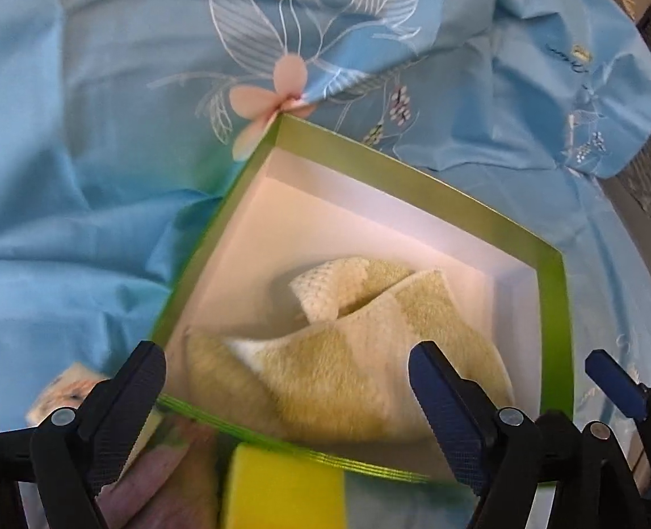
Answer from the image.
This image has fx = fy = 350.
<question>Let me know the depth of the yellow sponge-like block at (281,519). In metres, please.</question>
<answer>Approximately 0.134 meters</answer>
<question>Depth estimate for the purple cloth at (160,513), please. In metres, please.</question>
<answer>Approximately 0.114 meters</answer>
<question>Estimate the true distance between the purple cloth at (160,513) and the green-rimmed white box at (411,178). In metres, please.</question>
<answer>Approximately 0.258 meters</answer>
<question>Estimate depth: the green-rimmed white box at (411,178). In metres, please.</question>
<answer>Approximately 0.248 meters</answer>
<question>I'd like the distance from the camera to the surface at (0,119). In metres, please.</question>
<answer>Approximately 0.114 meters</answer>
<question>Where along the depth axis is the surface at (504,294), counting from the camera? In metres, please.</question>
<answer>Approximately 0.307 meters</answer>
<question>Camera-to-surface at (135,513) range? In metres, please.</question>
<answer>Approximately 0.110 meters</answer>
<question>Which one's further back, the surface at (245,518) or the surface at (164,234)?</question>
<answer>The surface at (164,234)</answer>
